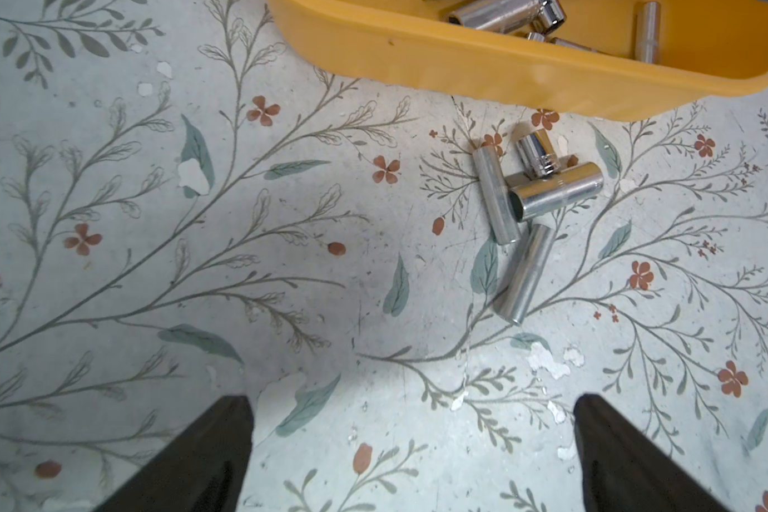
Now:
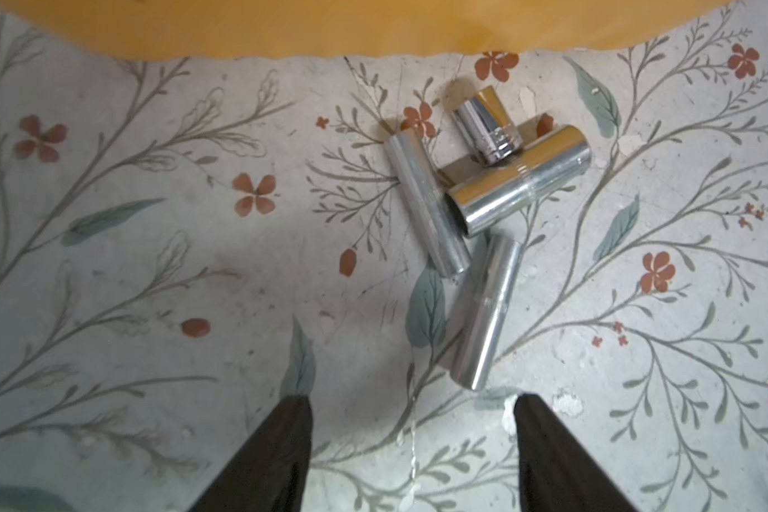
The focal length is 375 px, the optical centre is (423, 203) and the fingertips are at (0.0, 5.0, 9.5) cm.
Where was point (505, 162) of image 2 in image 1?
[549, 176]
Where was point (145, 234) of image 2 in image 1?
[315, 182]
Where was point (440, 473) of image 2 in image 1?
[482, 386]
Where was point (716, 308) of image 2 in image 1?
[681, 309]
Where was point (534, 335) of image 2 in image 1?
[555, 301]
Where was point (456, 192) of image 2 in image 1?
[517, 189]
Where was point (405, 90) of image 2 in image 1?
[486, 124]
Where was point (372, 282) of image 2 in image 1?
[452, 242]
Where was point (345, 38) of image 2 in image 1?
[465, 85]
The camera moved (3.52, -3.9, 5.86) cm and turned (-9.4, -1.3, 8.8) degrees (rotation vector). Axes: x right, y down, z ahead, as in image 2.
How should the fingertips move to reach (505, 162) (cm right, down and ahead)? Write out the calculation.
Match in image 1: (549, 176)
Lens distortion: small
With the camera's turn undone = (549, 176) rotated by (9.4, 1.3, -8.8) degrees = (552, 92)
Parallax in y = 92 - 162 = -70 px
Pixels from centre = 92 - 203 = -111 px
Depth = (focal length × move down - pixels from centre × move ahead) / parallax = (375 × (-3.9) - (-111) × 5.86) / (-70) = (-1462.5 - (-650.46)) / (-70) = -812.04 / (-70) = 11.6 cm
Right of the camera = (x - centre x) × depth / focal length = (505 - 423) × 11.6 / 375 = 2.5 cm
Down from the camera = (y - centre y) × depth / focal length = (162 - 203) × 11.6 / 375 = -1.3 cm
From the fingertips = (right, down, depth) - fingertips = (2.5, -1.3, 11.6) - (0.0, 5.0, 9.5) = (2.5, -6.3, 2.1) cm
Is that point where the fingertips would close? no
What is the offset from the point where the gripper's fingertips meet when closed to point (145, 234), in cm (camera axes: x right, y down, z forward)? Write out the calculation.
Match in image 1: (315, 182)
Lens distortion: small
With the camera's turn undone = (315, 182) rotated by (9.4, 1.3, -8.8) degrees = (315, 136)
Parallax in x = 315 - 145 = 170 px
Pixels from centre = 315 - 423 = -108 px
Depth = (focal length × move right - pixels from centre × move ahead) / parallax = (375 × 3.52 - (-108) × 5.86) / 170 = (1320 - (-632.88)) / 170 = 1952.88 / 170 = 11.5 cm
Right of the camera = (x - centre x) × depth / focal length = (145 - 423) × 11.5 / 375 = -8.5 cm
Down from the camera = (y - centre y) × depth / focal length = (234 - 203) × 11.5 / 375 = 1.0 cm
From the fingertips = (right, down, depth) - fingertips = (-8.5, 1.0, 11.5) - (0.0, 5.0, 9.5) = (-8.5, -4.0, 2.0) cm
Is that point where the fingertips would close? no
